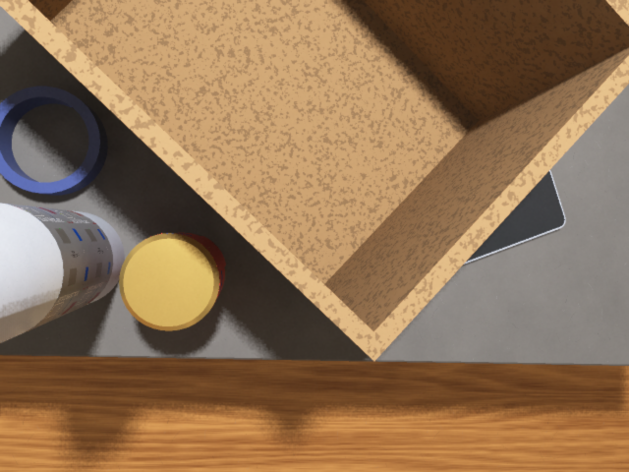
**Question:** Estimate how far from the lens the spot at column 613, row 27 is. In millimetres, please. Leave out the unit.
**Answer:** 304

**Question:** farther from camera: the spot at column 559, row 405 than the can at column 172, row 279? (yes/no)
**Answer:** yes

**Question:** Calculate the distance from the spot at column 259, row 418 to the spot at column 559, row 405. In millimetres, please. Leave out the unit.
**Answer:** 727

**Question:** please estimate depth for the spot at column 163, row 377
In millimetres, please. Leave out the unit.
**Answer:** 1094

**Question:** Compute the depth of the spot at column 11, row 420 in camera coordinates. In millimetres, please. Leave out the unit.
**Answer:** 1056

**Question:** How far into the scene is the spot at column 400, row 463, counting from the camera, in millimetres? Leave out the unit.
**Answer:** 1163

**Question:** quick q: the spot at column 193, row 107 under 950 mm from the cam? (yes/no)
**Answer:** yes

